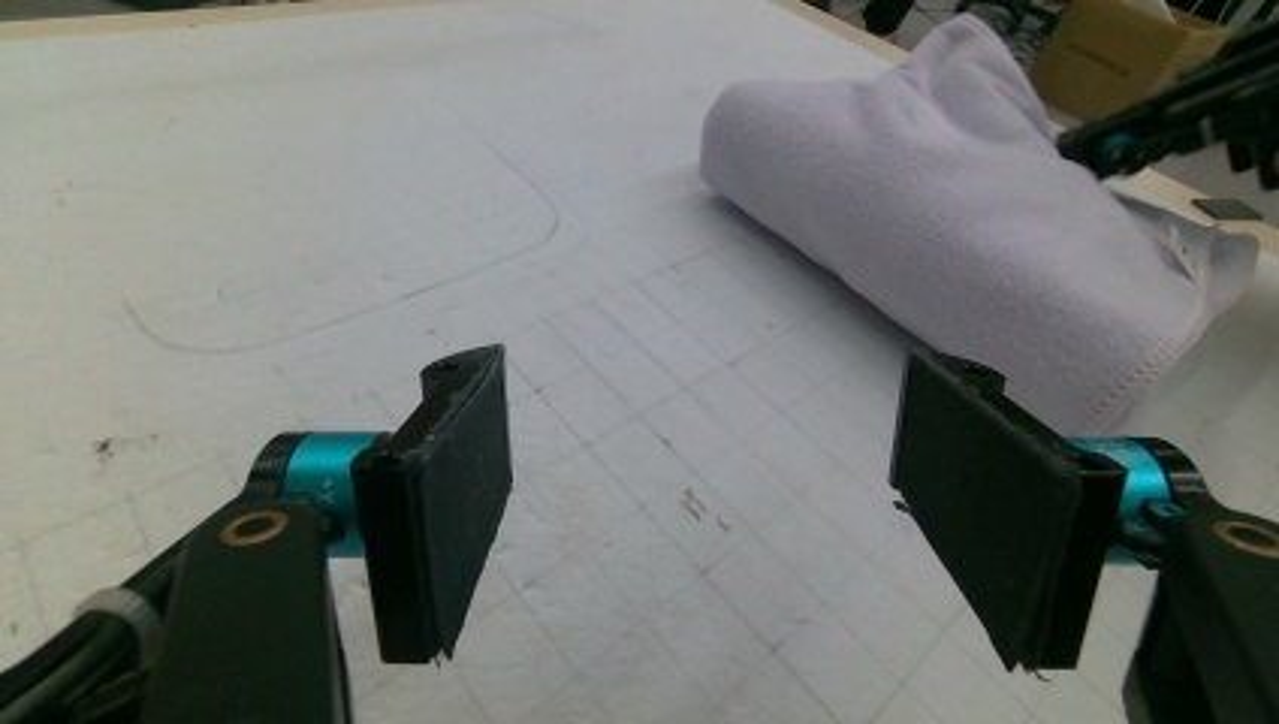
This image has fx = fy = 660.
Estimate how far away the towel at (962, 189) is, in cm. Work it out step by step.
Real span ~ 15.3 cm
Opposite edges: (816, 82), (1186, 352)
Apparent span = sqrt((1186 - 816)**2 + (352 - 82)**2) = 458 px
Depth = focal length * real span / apparent span = 660 * 15.3 / 458 = 22.0 cm
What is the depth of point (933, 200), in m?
0.218
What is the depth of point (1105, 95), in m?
2.300
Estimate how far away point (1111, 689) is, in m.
0.160
